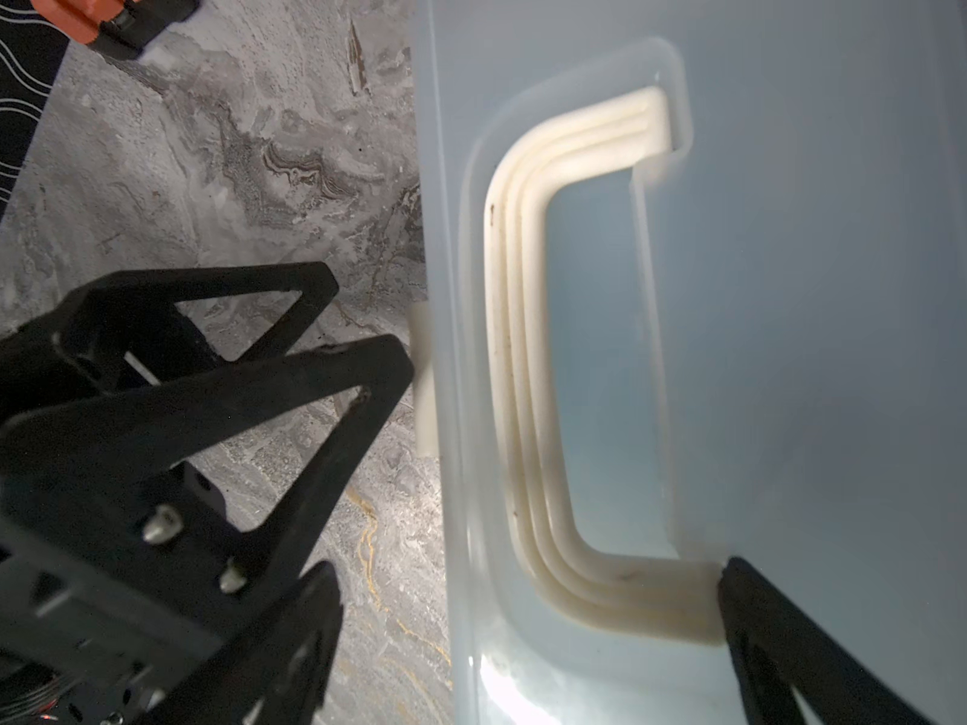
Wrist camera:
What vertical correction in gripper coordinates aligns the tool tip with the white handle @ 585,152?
In the gripper's own frame, the vertical correction needed to align with the white handle @ 585,152 is 8.5 centimetres up.
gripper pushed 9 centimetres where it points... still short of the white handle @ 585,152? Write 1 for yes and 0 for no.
0
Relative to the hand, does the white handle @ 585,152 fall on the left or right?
To grasp the white handle @ 585,152, the jaws have to slide right.
